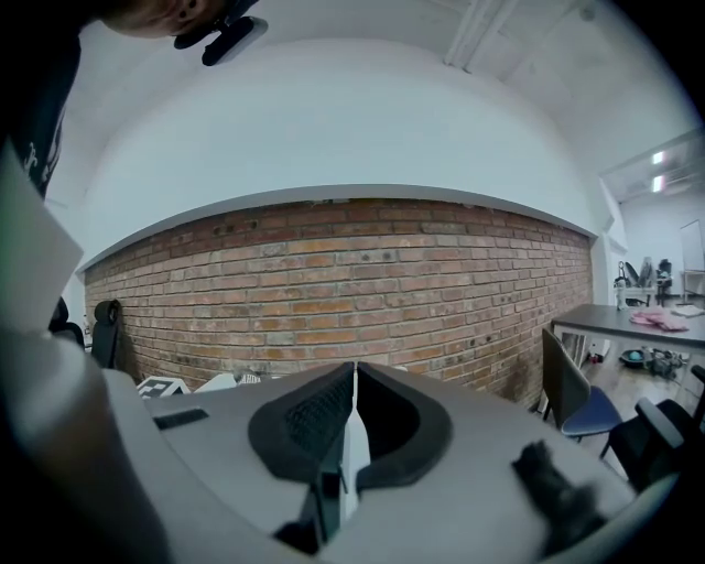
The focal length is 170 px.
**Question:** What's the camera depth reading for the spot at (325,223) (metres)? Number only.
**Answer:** 0.64

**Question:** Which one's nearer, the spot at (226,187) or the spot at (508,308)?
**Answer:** spot at (226,187)

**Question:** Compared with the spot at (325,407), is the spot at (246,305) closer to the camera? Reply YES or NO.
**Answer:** NO

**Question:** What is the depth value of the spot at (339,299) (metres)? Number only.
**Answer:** 0.63

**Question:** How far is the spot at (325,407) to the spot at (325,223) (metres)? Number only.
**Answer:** 0.65

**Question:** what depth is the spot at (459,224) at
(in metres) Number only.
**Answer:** 0.68

